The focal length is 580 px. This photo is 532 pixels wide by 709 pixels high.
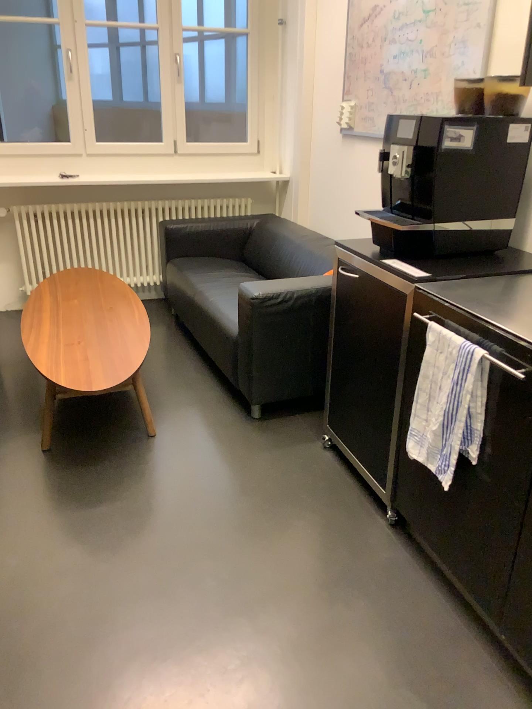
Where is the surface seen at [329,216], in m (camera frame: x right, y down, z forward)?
(0.40, -0.81, 3.63)

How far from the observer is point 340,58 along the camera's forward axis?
3250 mm

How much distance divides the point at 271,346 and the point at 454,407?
115cm

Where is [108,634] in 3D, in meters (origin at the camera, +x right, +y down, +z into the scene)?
(-0.44, 0.80, 1.63)

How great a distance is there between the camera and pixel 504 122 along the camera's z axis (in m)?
1.88

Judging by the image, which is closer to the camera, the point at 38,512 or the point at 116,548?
the point at 116,548

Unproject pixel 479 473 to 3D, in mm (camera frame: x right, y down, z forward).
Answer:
(566, 335, 1542)

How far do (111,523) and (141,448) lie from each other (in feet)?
1.59

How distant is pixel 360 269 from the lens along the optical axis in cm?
206

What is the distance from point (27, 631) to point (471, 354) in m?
1.43

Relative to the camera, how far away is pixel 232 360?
279cm

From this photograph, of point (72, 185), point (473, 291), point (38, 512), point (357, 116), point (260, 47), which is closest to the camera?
point (473, 291)

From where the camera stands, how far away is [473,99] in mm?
1981

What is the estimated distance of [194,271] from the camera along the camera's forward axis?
3744mm

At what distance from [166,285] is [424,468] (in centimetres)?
258

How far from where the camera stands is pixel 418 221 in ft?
6.36

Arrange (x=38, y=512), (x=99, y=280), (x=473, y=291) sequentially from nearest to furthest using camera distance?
(x=473, y=291)
(x=38, y=512)
(x=99, y=280)

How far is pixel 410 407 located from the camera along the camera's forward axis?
5.70 ft

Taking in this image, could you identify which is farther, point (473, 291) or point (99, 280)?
point (99, 280)

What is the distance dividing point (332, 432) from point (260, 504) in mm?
475

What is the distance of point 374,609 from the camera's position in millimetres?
1729

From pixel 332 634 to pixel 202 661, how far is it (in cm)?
37

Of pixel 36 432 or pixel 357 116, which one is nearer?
pixel 36 432
